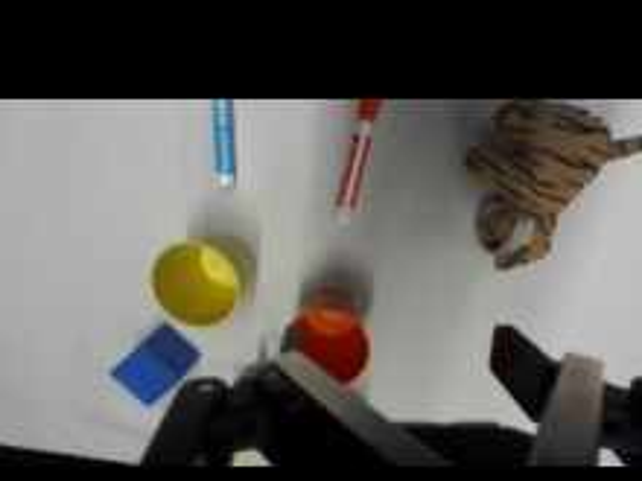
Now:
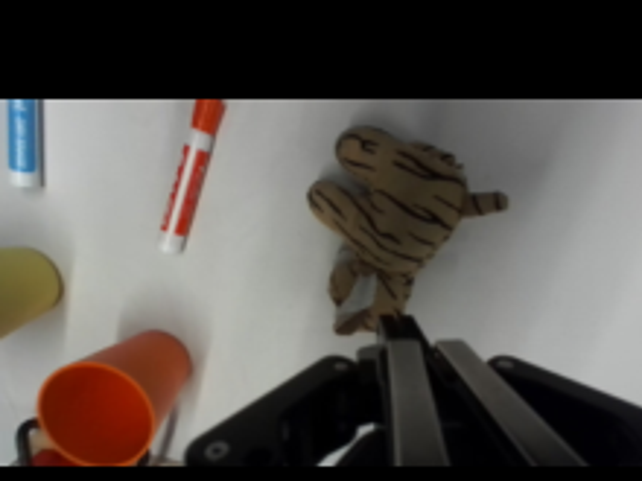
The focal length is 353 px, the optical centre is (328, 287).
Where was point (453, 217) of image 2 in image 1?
[600, 161]
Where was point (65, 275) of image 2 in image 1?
[256, 254]
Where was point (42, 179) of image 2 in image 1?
[235, 178]
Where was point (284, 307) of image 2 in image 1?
[434, 257]
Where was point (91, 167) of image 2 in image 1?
[274, 163]
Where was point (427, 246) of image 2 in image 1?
[576, 188]
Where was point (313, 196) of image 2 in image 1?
[472, 160]
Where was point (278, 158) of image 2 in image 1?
[427, 134]
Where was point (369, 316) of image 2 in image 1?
[526, 251]
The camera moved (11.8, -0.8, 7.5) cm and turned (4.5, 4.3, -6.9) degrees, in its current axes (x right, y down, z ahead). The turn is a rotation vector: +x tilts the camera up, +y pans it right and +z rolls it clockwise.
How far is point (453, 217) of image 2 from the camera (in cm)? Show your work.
Same point in image 1: (600, 161)
Lens distortion: small
Corrected for the turn = (600, 161) rotated by (-4.5, -4.3, 6.9) degrees = (566, 226)
Disparity in x = 566 - 453 = 113 px
Pixels from centre = 566 - 328 = 238 px
Depth = (focal length * move right - pixels from centre * move ahead) / disparity = (353 * 11.8 - 238 * 7.5) / 113 = (4165.4 - 1785) / 113 = 2380.4 / 113 = 21.1 cm
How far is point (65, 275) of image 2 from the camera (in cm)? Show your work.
Same point in image 1: (256, 254)
Lens distortion: small
Corrected for the turn = (256, 254) rotated by (-4.5, -4.3, 6.9) degrees = (231, 271)
Disparity in x = 231 - 65 = 166 px
Pixels from centre = 231 - 328 = -97 px
Depth = (focal length * move right - pixels from centre * move ahead) / disparity = (353 * 11.8 - (-97) * 7.5) / 166 = (4165.4 - (-727.5)) / 166 = 4892.9 / 166 = 29.5 cm
